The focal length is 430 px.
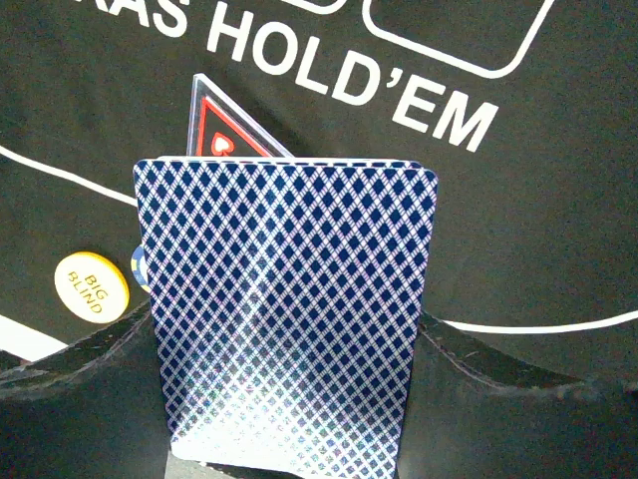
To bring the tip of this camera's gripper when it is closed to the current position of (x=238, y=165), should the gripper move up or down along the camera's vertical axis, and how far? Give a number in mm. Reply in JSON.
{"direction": "up", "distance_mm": 34}

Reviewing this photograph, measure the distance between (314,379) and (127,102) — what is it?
18.3 cm

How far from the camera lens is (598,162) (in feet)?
0.663

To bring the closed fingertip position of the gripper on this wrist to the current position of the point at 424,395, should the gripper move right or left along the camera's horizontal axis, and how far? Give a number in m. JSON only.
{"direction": "right", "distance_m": 0.037}

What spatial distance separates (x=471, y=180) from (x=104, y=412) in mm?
187

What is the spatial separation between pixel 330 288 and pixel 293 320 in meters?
0.012

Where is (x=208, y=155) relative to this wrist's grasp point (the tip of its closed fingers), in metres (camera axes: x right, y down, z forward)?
(-0.042, -0.061, 0.065)

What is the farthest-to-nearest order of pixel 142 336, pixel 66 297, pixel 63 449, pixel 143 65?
pixel 66 297
pixel 143 65
pixel 142 336
pixel 63 449

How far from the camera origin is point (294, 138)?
8.42 inches

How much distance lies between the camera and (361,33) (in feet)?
0.629

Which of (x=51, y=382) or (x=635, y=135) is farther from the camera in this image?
(x=635, y=135)

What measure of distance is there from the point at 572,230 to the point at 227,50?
186mm

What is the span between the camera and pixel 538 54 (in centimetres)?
18.7

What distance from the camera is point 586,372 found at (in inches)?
9.70

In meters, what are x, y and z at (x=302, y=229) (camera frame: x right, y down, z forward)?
(-0.004, -0.002, 0.095)

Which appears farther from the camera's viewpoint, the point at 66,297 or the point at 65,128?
the point at 66,297

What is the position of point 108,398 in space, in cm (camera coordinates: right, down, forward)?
(-4.0, 3.0, 7.7)

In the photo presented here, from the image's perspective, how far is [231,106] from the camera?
0.673 ft

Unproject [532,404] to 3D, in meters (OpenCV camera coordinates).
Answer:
(0.026, 0.020, 0.054)

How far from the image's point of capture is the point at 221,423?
11.2cm

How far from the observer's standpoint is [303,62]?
0.199m

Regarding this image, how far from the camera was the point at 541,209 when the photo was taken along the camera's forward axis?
0.701ft

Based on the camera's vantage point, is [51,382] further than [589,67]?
No

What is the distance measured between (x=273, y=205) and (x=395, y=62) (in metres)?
0.131

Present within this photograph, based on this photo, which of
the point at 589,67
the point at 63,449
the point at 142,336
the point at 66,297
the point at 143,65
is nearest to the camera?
the point at 63,449

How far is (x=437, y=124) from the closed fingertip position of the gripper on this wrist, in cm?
11.3

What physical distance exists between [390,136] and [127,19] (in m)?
0.140
